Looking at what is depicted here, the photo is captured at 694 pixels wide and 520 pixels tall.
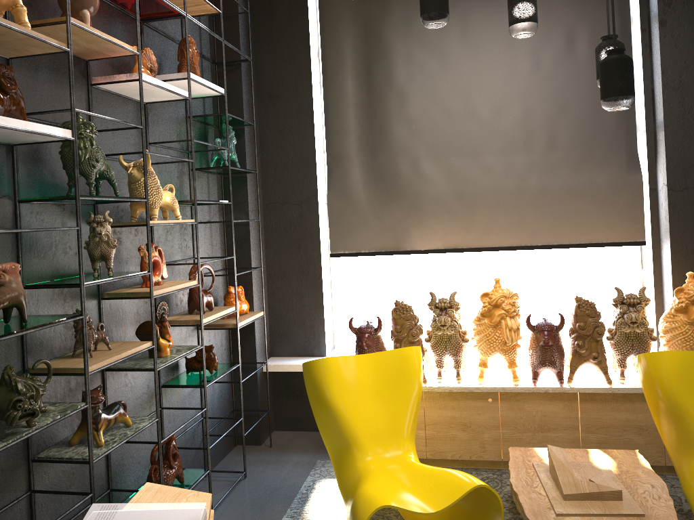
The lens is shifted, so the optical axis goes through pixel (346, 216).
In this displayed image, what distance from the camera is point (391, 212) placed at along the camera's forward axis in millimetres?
4359

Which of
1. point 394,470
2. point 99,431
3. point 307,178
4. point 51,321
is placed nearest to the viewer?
point 51,321

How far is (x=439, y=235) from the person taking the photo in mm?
4291

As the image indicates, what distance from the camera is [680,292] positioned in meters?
3.39

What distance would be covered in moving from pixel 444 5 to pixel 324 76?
2.05 metres

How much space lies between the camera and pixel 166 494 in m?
2.22

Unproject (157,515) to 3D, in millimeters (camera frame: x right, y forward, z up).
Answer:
(-634, 2006, -1002)

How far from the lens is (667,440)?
283 cm

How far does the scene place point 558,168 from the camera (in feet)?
13.5

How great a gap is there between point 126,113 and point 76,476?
1741mm

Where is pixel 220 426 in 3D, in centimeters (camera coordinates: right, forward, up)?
(-85, 404, -142)

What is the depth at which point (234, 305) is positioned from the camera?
12.9 feet

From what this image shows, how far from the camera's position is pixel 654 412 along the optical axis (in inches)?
114

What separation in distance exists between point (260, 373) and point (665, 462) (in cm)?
263

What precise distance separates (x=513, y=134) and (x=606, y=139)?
0.61m

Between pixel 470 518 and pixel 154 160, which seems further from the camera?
pixel 154 160

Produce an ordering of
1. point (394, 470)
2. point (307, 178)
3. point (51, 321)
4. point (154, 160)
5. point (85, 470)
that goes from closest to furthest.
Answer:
point (51, 321) → point (85, 470) → point (394, 470) → point (154, 160) → point (307, 178)

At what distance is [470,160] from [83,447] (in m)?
2.98

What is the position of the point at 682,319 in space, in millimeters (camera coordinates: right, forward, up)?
(1875, 3346, -577)

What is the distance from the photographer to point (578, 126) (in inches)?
162

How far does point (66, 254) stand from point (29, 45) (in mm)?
900

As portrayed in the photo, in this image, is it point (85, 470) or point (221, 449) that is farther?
point (221, 449)

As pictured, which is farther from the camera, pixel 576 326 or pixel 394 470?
pixel 576 326
